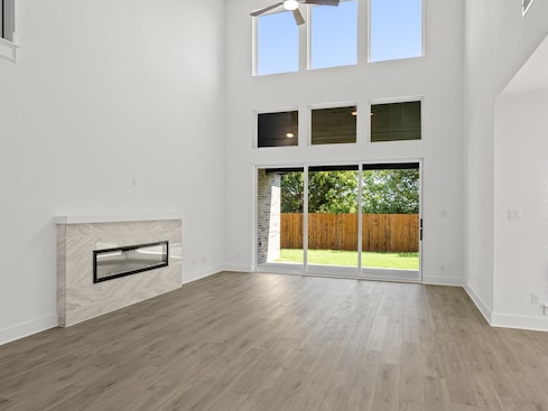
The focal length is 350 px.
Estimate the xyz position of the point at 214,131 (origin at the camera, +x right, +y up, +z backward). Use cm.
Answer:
(-122, 154, -739)

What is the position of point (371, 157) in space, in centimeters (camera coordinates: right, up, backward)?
(189, 92, -667)

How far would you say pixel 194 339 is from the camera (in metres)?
3.61

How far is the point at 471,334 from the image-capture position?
12.1ft

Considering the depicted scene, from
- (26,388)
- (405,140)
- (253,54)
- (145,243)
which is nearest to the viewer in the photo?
(26,388)

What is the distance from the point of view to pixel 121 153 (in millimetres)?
5102

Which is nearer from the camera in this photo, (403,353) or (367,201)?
(403,353)

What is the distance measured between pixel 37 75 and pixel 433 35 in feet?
20.4

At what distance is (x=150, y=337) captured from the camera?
12.2ft

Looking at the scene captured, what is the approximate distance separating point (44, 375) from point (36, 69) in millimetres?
3125

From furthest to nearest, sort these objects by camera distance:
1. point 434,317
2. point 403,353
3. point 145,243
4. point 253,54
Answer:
point 253,54
point 145,243
point 434,317
point 403,353

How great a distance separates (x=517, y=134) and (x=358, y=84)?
3499 millimetres

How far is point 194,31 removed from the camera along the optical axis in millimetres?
6772

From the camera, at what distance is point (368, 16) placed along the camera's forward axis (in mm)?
6865

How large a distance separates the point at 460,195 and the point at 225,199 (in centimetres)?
465

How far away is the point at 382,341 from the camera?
352 centimetres

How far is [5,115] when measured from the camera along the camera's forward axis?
3.64m

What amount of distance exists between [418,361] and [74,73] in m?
4.94

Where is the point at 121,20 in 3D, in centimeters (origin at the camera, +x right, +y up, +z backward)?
(-215, 262, -512)

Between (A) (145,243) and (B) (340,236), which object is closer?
(A) (145,243)

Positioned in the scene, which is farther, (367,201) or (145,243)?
(367,201)

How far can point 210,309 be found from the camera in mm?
4684

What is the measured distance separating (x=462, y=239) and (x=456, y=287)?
33.5 inches
